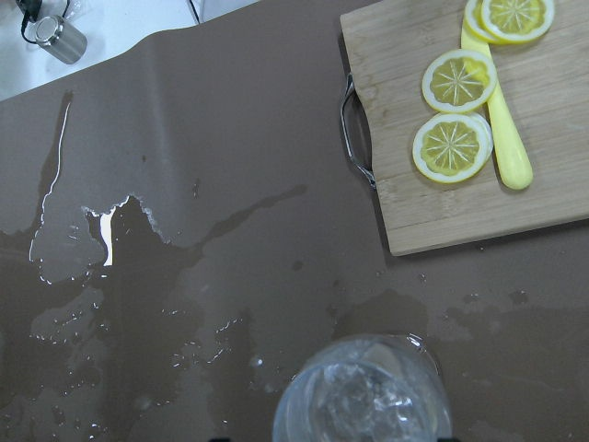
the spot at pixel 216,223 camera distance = 42.3 centimetres
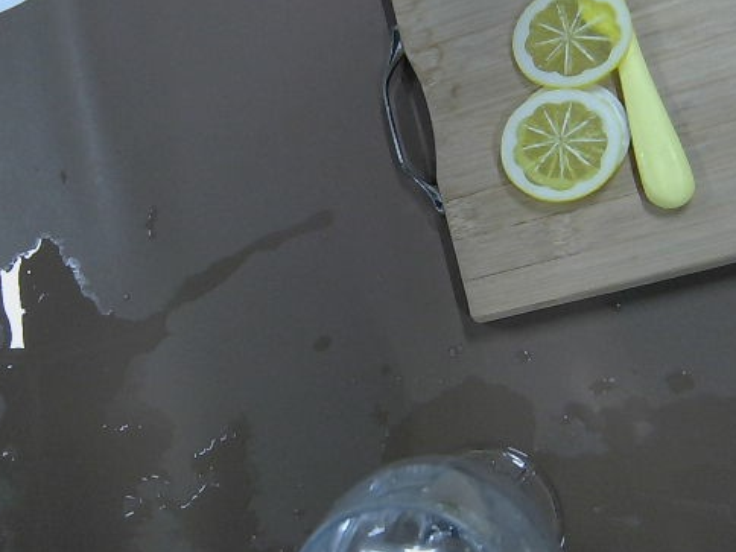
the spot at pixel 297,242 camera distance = 40.7 centimetres
